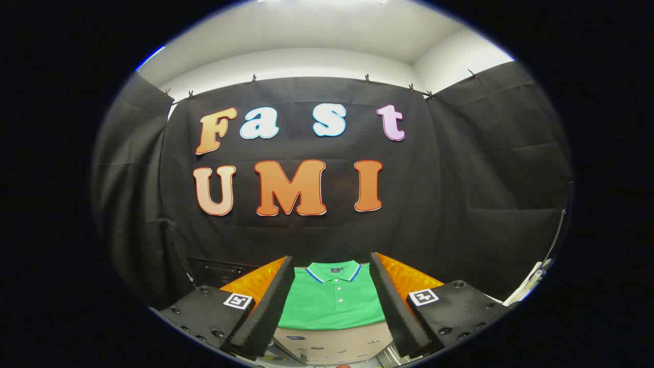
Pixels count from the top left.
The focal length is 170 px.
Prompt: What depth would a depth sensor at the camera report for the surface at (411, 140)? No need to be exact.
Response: Estimated at 1.01 meters.

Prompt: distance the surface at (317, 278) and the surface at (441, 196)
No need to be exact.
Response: Looks like 1.05 meters.

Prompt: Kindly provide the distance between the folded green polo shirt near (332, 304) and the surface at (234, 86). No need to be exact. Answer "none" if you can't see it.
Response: I'd say 1.46 meters.

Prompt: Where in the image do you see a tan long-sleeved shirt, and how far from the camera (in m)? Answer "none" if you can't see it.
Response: none

